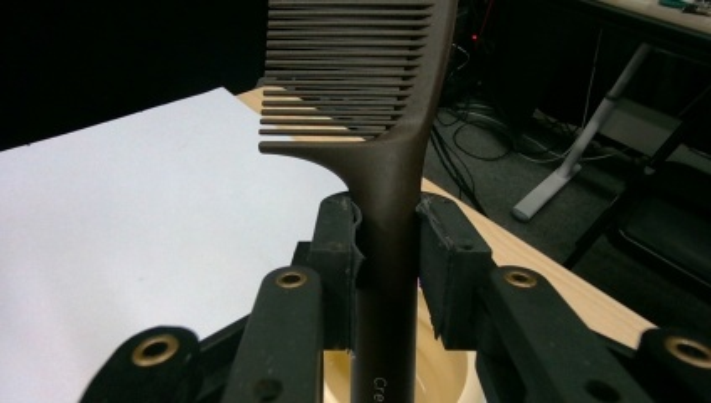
the surface at column 518, row 126 depth estimate: 161.4 cm
the surface at column 178, row 200 depth estimate: 37.6 cm
further back: the surface at column 156, row 259 or the surface at column 564, row 341: the surface at column 156, row 259
the surface at column 156, row 259 distance from the surface at column 178, row 200: 7.5 cm
